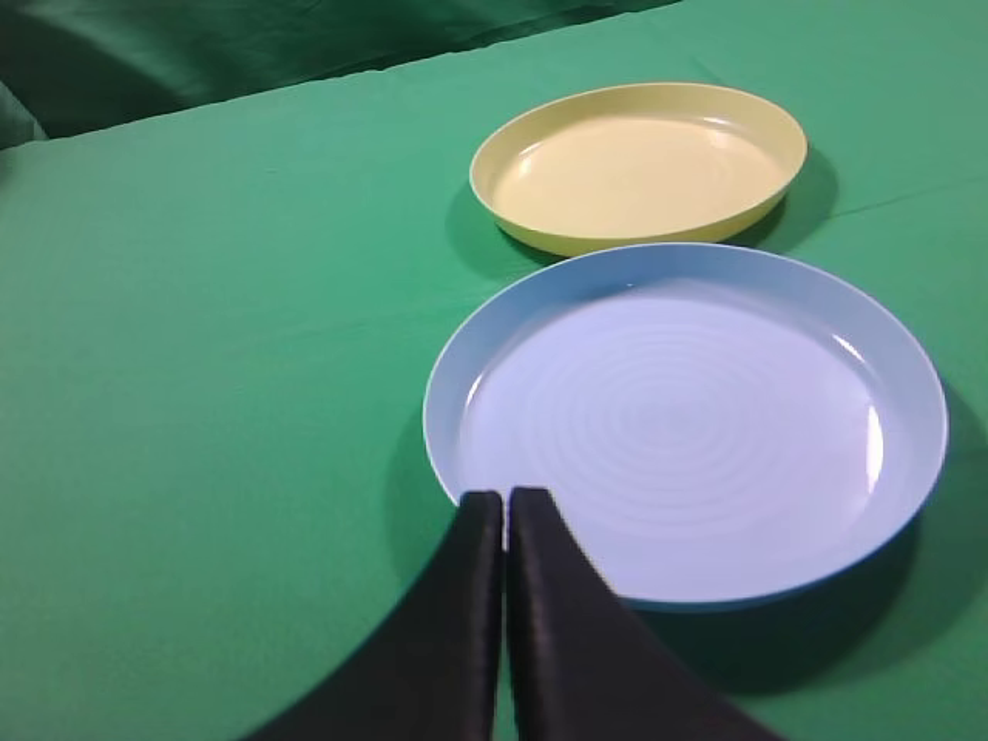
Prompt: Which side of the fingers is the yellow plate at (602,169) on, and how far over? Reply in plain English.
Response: The left/right displacement of the yellow plate at (602,169) relative to the tool tip is 2.6 inches to the right.

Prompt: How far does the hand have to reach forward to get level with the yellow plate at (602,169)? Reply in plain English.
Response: Depth-wise, along the approach, the yellow plate at (602,169) lies in front of the fingers by 15.7 inches.

